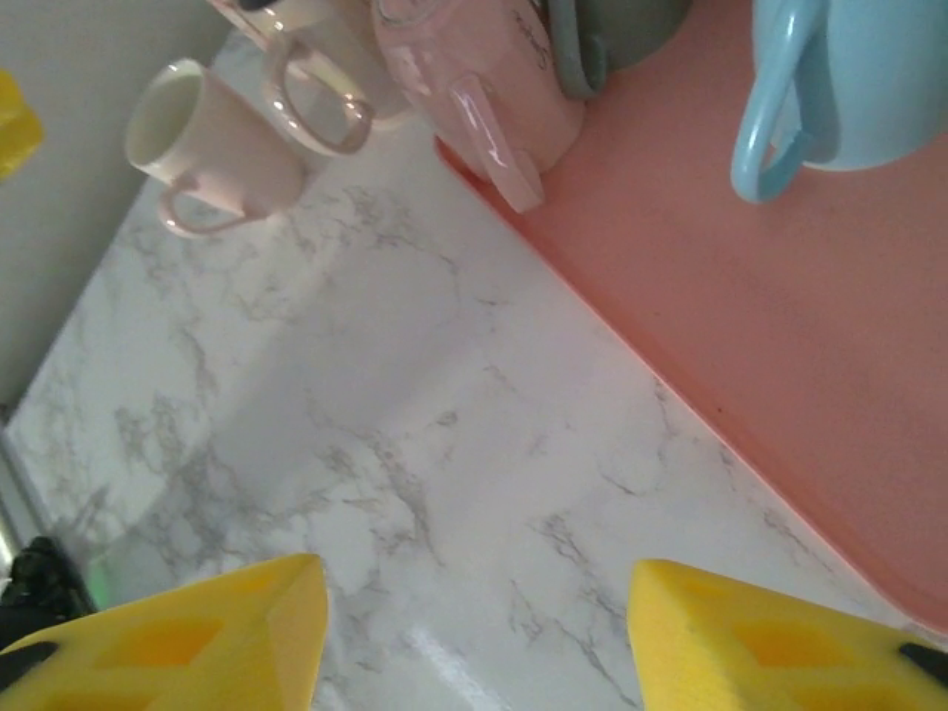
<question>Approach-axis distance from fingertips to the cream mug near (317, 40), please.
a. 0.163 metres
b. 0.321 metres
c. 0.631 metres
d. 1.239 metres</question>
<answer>b</answer>
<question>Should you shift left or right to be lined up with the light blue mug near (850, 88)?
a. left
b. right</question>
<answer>b</answer>
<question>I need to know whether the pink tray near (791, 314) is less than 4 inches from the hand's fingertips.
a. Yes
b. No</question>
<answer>b</answer>
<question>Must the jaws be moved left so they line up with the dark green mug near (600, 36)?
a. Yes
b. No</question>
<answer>b</answer>
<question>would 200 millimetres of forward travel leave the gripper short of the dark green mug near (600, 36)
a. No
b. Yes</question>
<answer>b</answer>
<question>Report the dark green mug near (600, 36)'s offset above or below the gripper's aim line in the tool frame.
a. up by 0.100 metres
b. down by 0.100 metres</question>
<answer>a</answer>
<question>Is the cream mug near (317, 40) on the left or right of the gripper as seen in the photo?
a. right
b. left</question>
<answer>b</answer>
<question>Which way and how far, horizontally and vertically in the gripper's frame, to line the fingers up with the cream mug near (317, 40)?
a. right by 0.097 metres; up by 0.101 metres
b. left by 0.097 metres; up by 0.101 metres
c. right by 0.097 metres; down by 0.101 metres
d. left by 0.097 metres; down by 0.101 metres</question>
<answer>b</answer>
